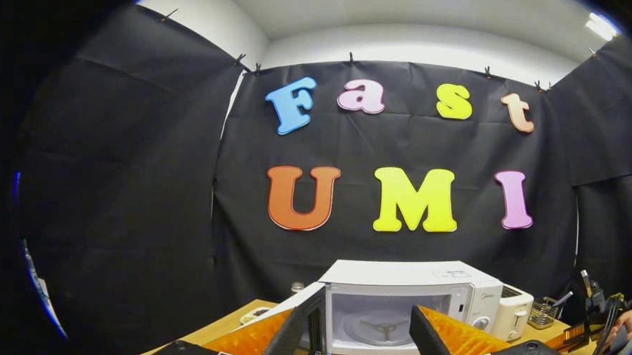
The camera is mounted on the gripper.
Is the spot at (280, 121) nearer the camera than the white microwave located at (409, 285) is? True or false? false
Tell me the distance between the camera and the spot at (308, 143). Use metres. 0.993 metres
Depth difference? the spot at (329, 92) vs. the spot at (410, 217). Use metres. 0.246 metres
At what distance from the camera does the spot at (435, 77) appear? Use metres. 0.975 metres
